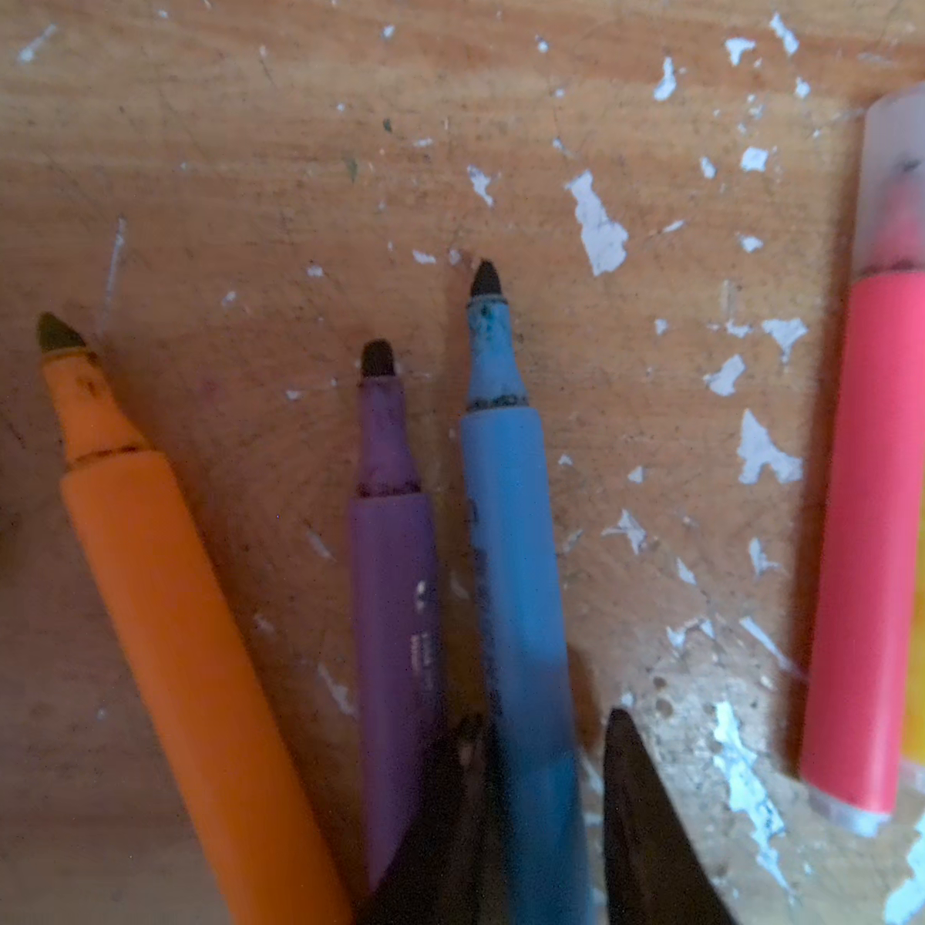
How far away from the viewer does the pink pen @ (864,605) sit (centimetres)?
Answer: 10 cm from the camera.
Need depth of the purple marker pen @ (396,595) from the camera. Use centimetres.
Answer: Around 9 cm.
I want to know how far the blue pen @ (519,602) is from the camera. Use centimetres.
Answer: Its depth is about 9 cm.
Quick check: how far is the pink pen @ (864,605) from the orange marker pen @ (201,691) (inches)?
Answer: Somewhere around 5 in.
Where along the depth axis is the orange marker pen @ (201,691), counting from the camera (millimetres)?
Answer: The camera is 85 mm from the orange marker pen @ (201,691).
